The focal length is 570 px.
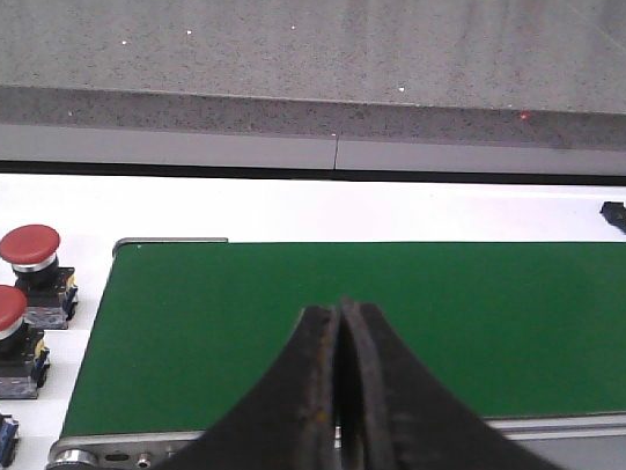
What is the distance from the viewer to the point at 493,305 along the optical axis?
38.6 centimetres

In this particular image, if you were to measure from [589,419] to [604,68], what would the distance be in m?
0.48

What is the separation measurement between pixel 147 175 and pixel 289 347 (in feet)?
1.75

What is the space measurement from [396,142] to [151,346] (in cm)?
34.4

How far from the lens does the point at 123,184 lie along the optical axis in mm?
580

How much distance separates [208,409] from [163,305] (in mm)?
84

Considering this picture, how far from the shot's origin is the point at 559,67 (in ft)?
2.12

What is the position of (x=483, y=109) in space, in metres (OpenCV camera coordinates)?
(0.170, -0.125, 0.556)

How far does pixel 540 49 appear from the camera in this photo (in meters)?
0.69

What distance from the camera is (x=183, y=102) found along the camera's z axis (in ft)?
1.77

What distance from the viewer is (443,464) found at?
0.199ft

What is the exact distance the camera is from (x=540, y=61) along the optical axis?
2.164ft

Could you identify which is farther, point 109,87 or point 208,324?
point 109,87

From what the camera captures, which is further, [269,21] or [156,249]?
[269,21]

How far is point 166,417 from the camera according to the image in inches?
12.18

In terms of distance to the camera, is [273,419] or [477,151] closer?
[273,419]

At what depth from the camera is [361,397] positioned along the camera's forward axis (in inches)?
3.36

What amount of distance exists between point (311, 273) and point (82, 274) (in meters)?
0.21

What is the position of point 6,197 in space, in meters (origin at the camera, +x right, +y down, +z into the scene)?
(-0.289, -0.036, 0.551)

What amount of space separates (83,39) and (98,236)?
23.4 centimetres

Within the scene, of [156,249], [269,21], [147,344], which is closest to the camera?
[147,344]

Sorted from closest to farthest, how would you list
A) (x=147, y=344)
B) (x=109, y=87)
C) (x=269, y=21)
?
(x=147, y=344) < (x=109, y=87) < (x=269, y=21)

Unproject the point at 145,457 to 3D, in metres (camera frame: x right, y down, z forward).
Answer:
(-0.086, 0.114, 0.302)
